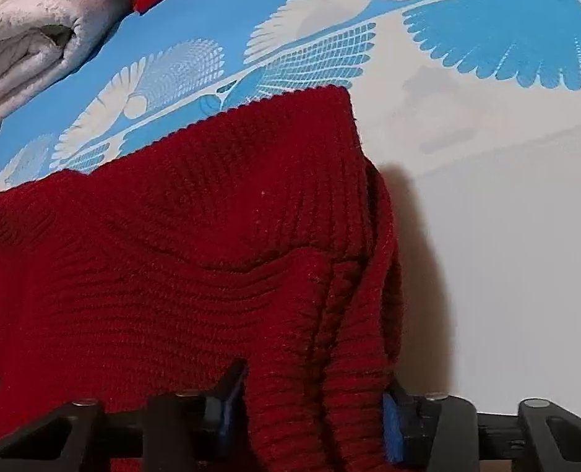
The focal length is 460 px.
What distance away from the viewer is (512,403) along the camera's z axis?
154mm

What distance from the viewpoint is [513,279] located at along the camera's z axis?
182 millimetres

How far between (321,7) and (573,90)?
281mm

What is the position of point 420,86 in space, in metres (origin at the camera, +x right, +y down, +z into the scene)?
(0.083, -0.097, 0.280)

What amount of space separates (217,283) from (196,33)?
0.48 meters

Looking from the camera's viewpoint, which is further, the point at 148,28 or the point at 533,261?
the point at 148,28

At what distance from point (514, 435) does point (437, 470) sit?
0.03 metres

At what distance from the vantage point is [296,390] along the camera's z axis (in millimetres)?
118

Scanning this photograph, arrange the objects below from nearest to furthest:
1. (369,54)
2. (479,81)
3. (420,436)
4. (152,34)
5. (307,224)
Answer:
(420,436)
(307,224)
(479,81)
(369,54)
(152,34)

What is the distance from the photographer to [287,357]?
0.406ft

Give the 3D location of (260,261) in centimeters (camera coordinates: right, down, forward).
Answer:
(-1.0, 0.9, 15.8)

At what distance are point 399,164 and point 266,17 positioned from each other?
31.0 centimetres

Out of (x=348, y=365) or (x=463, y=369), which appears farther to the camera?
(x=463, y=369)

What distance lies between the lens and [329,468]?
0.11 m

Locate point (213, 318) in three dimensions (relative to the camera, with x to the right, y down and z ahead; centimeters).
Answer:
(-2.7, 2.9, 15.9)

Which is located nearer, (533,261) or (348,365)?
(348,365)

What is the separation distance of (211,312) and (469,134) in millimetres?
170

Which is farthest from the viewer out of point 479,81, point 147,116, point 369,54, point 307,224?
point 147,116

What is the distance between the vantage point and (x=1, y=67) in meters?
0.84

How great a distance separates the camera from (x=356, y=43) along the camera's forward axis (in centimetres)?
35.0

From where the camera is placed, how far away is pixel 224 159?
0.635 feet

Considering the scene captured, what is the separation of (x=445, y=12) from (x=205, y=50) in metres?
0.28

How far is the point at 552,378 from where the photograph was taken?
5.98 inches
